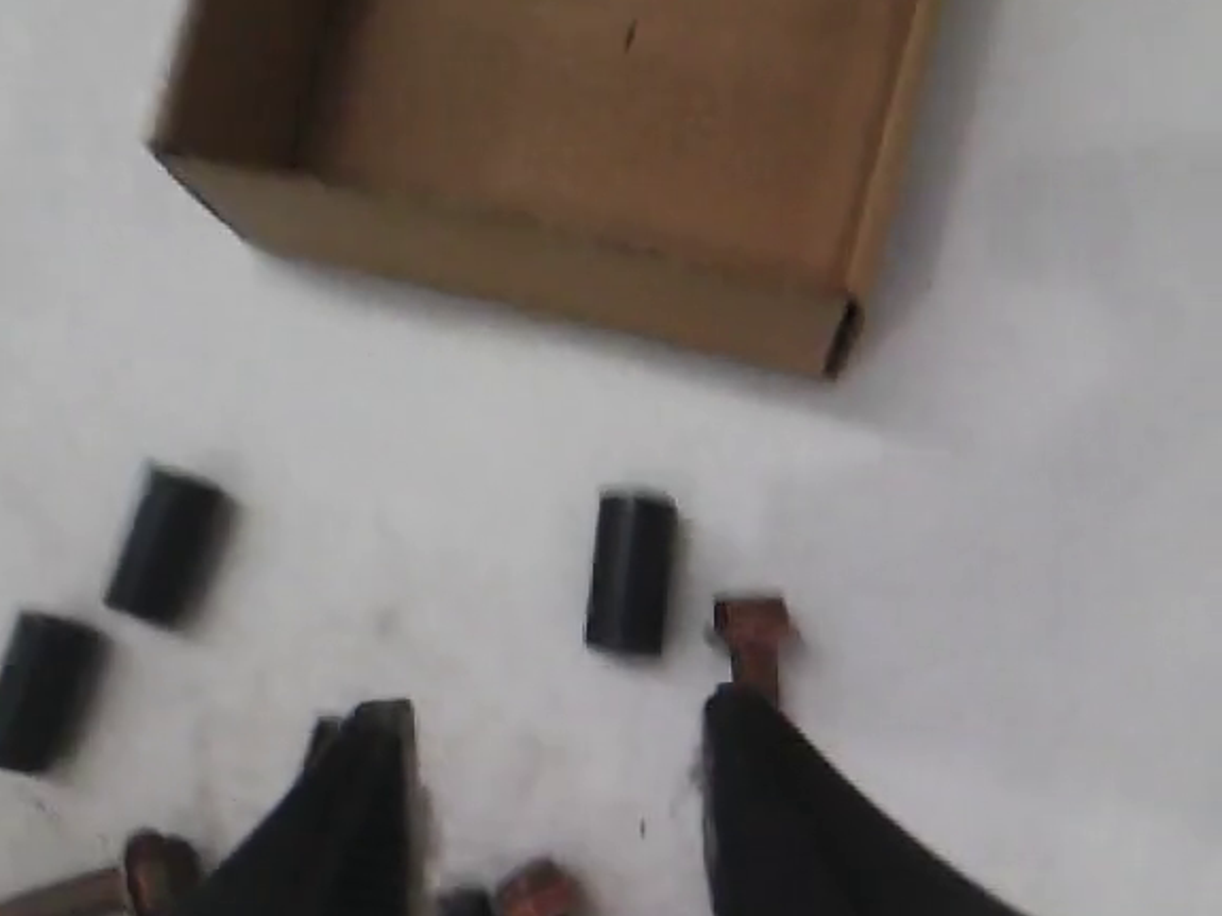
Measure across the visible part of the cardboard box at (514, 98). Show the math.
True size ≈ 13.8 cm
Opposite edges: (184, 24), (895, 185)
Apparent size = √((895 - 184)² + (185 - 24)²) = 729 px
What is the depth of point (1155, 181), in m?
0.216
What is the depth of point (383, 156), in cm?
24.1
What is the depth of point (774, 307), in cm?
19.0
